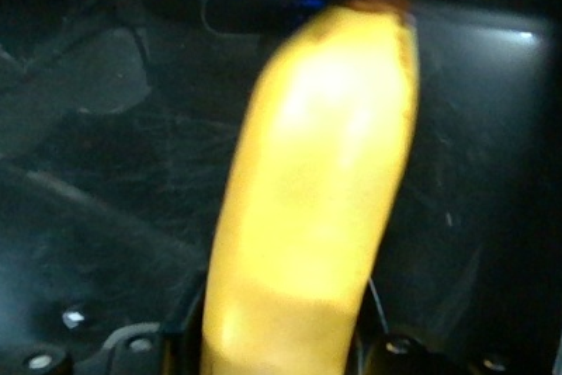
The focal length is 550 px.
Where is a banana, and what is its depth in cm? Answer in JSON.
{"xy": [329, 124], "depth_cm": 11.5}
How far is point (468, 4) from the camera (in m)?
0.154
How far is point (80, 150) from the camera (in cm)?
16.8
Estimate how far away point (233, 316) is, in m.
0.124
